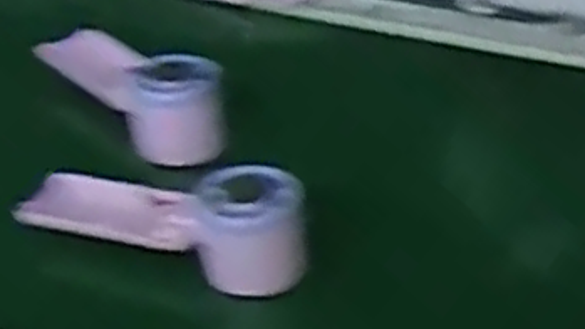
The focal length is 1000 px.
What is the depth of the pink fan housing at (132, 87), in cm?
69.3
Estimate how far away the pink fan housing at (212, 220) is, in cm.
58.4
